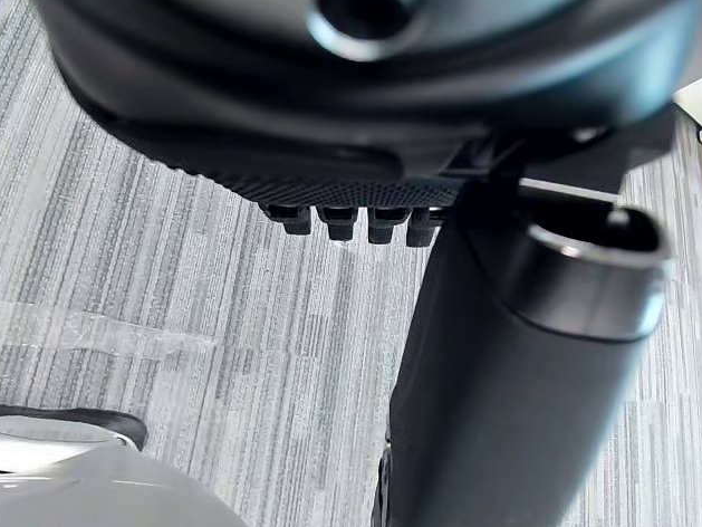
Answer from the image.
Question: I'd like to know the distance between the surface at [406, 144] and the surface at [641, 299]. Use m. Leave out the unit.
Answer: 0.038

Question: What's the distance from my viewpoint to the surface at [641, 299] in m? Leave out the unit.
Answer: 0.041

Question: The surface at [406, 144] or the surface at [237, 410]: which one is farther away from the camera?
Answer: surface at [237, 410]

Question: Looking at this photo, what's the depth of the surface at [556, 481] in m? Leave out the unit.
Answer: 0.051

